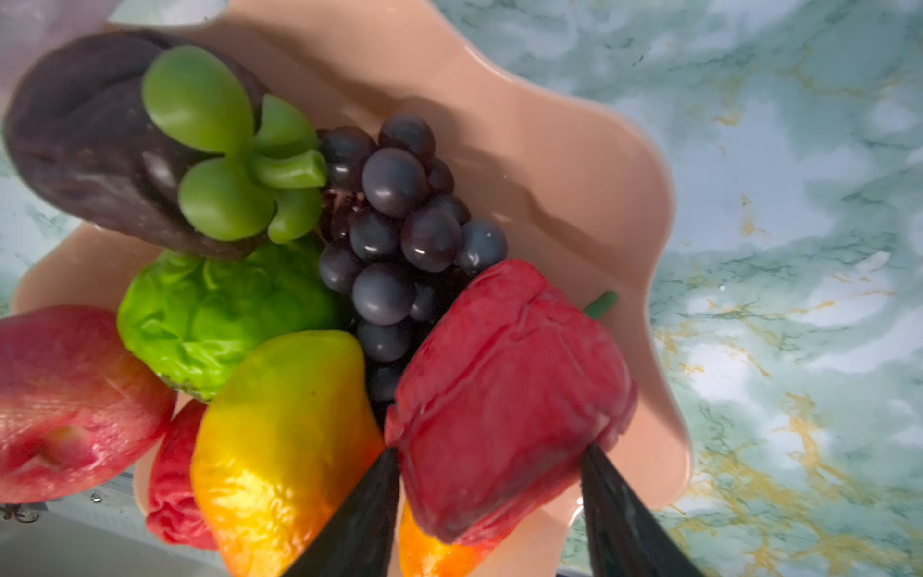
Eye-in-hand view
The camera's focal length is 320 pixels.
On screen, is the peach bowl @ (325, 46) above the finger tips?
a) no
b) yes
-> b
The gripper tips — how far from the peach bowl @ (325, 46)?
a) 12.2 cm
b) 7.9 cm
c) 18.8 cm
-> a
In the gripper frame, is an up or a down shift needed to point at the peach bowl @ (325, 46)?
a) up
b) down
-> a
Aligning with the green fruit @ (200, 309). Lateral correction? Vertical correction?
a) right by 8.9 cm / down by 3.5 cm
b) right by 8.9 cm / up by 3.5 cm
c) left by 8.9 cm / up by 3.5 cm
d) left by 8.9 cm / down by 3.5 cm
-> c
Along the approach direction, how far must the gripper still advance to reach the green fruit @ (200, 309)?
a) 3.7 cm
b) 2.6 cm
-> b
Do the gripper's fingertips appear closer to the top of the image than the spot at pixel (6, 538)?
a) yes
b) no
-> a
